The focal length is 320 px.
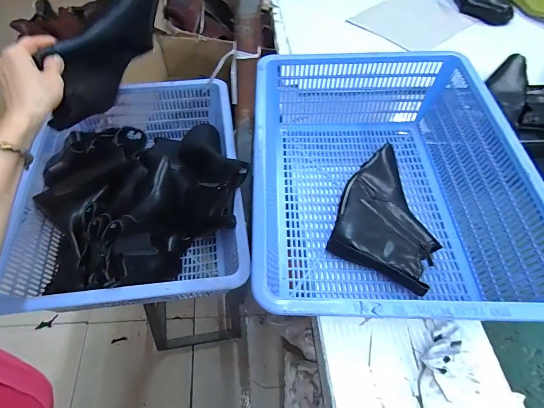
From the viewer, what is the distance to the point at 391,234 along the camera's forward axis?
510 mm

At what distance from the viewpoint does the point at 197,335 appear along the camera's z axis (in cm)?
114.6

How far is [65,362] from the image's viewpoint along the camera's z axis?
1062 millimetres

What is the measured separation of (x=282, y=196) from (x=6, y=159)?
1.357 ft

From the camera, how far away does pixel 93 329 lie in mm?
1128

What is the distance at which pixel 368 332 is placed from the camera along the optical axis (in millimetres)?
478

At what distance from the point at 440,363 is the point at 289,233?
0.270m

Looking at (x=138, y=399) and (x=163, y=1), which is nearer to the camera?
(x=138, y=399)

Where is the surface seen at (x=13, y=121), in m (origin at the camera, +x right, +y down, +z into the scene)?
(-0.300, -0.096, 0.342)

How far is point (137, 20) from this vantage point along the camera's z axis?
489 millimetres

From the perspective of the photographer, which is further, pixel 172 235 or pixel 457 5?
pixel 457 5

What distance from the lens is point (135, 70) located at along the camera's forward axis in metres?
1.349

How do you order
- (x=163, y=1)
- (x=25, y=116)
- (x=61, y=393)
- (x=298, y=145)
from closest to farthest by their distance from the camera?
(x=25, y=116), (x=298, y=145), (x=61, y=393), (x=163, y=1)

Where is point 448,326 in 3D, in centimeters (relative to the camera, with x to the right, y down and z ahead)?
(24.4, 17.2, 47.1)

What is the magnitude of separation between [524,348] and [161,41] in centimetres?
149.5

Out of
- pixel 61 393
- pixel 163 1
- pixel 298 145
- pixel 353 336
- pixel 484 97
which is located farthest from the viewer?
pixel 163 1

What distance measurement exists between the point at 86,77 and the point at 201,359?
982 mm

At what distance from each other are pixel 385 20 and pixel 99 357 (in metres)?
1.421

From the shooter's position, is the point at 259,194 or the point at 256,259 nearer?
the point at 256,259

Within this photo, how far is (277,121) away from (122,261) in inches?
16.81

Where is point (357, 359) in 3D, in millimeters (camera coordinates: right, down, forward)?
(117, 217, 458)

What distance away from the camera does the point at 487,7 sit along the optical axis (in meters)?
0.975

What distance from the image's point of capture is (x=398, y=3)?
39.27 inches
